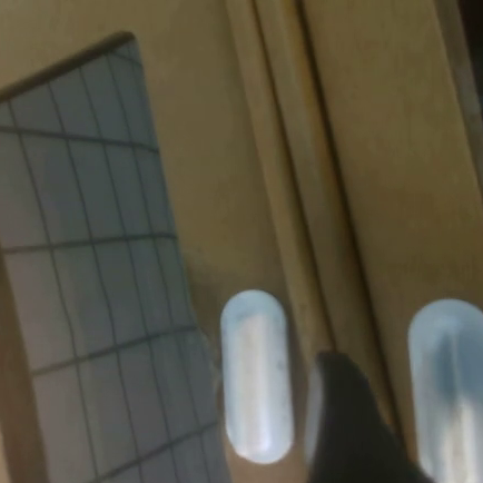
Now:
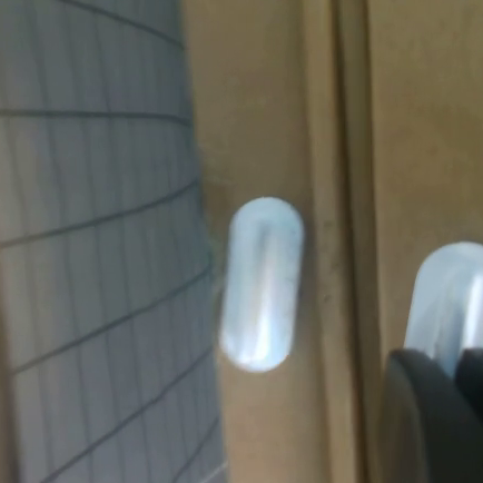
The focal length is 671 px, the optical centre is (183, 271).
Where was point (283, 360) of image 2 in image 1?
[287, 449]
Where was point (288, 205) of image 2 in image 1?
[268, 295]
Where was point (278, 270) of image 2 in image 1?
[267, 359]
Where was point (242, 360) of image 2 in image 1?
[246, 452]
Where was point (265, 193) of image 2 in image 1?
[246, 286]
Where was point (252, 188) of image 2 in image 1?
[234, 284]
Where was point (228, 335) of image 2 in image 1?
[232, 429]
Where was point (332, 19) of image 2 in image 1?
[278, 125]
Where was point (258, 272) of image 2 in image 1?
[249, 362]
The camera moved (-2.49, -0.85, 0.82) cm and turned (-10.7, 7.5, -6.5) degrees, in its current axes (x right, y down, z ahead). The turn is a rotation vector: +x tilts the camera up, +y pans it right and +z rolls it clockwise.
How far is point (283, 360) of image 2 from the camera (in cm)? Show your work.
In image 1: (287, 449)
Lens distortion: small
With the camera's turn undone = (287, 449) rotated by (10.7, -7.5, 6.5) degrees = (183, 324)
Disparity in x = 183 − 283 = -100 px
Pixels from centre = 183 − 183 = 0 px
Depth = (focal length × move right − pixels from centre × move ahead) ÷ disparity = (671 × (-2.49) − 0 × 0.82) ÷ (-100) = (-1670.79 − 0) ÷ (-100) = -1670.79 ÷ (-100) = 16.7 cm
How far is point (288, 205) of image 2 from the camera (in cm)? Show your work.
In image 1: (268, 295)
Lens distortion: small
With the camera's turn undone = (268, 295) rotated by (10.7, -7.5, 6.5) degrees = (184, 174)
Disparity in x = 184 − 288 = -104 px
Pixels from centre = 184 − 183 = 1 px
Depth = (focal length × move right − pixels from centre × move ahead) ÷ disparity = (671 × (-2.49) − 1 × 0.82) ÷ (-104) = (-1670.79 − 0.82) ÷ (-104) = -1671.61 ÷ (-104) = 16.1 cm
